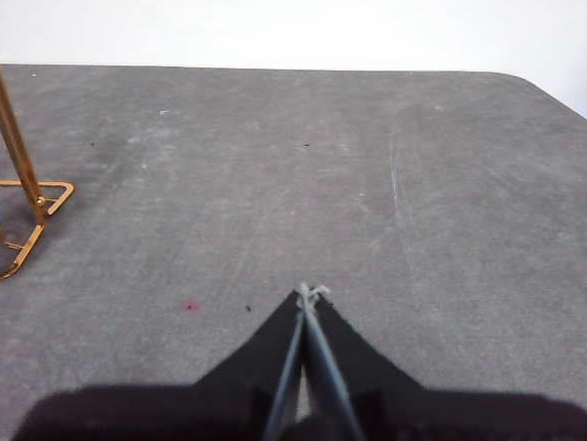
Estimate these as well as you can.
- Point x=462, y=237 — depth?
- approx. 36.0 cm
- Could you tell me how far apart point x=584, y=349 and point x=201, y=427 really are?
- approx. 29.1 cm
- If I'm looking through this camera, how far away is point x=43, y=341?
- approx. 26.5 cm
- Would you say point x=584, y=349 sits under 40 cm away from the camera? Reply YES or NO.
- YES
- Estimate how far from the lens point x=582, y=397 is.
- approx. 24.4 cm
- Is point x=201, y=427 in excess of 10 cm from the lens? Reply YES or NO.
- NO
